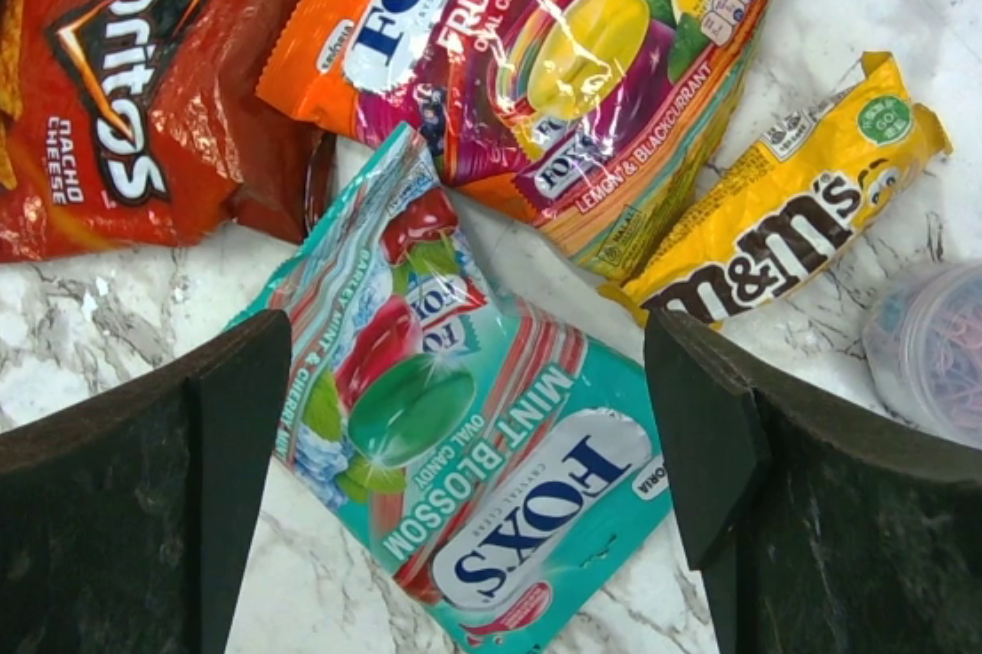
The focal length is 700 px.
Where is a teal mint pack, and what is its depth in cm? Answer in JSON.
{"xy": [478, 438], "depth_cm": 23.4}
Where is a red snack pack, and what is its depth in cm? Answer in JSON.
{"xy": [123, 130], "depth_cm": 27.2}
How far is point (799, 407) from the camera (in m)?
0.09
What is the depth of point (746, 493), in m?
0.09
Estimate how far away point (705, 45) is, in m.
0.24
